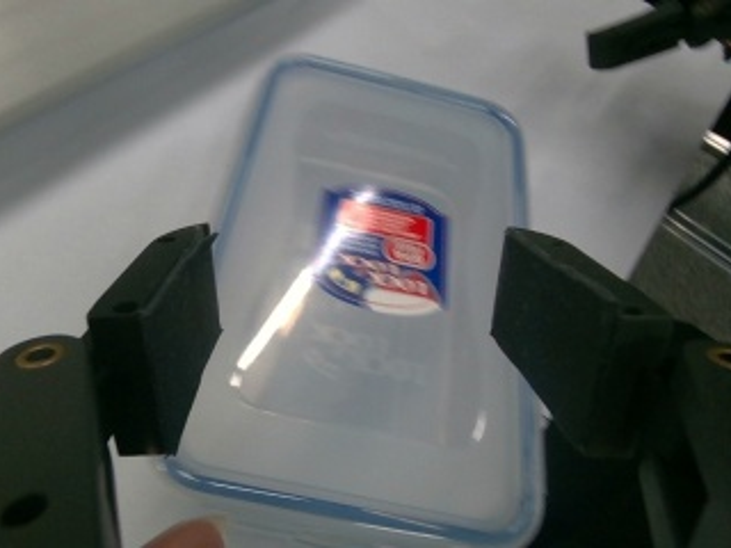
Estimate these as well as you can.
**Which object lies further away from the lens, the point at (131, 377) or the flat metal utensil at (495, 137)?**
Not found.

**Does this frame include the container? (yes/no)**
Yes.

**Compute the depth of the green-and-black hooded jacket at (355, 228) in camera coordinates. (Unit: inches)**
Not in view.

